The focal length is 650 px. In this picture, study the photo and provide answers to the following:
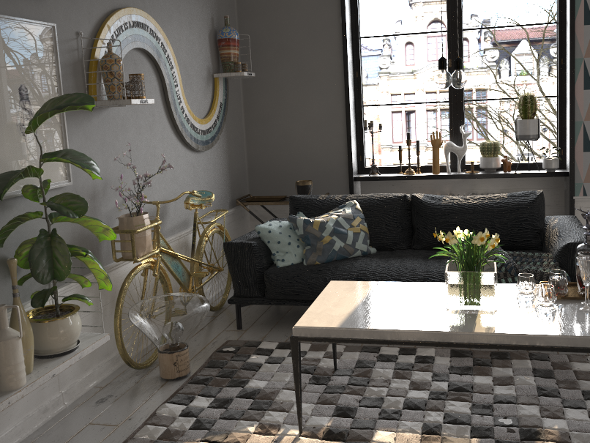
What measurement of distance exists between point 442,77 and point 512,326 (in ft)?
3.46

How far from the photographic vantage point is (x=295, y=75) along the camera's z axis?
555cm

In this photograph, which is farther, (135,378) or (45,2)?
(135,378)

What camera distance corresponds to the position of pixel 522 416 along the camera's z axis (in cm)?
288

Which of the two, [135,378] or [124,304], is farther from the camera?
[124,304]

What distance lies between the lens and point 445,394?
3.14m

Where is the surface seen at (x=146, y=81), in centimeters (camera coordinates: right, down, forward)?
(-95, -89, 412)

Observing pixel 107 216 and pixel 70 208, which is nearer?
pixel 70 208

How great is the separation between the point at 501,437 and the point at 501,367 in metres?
0.75

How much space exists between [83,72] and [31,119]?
74 centimetres

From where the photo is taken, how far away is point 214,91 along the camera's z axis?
5.15 m

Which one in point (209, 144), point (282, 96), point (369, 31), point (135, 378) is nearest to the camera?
point (135, 378)

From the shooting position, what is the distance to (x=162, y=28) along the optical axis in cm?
432

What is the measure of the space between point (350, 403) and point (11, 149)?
194 cm

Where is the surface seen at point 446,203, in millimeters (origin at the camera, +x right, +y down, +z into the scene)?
(1026, -119, 4336)

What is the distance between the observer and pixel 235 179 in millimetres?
5582

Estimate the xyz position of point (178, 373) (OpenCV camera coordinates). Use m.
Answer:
(-0.62, 0.82, 3.54)

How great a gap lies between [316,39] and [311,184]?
1244 millimetres

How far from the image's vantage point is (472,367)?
342 cm

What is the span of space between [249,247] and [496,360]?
5.40 feet

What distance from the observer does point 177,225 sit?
4544 millimetres

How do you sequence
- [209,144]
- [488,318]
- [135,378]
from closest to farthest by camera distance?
[488,318] → [135,378] → [209,144]

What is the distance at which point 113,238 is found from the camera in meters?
3.13
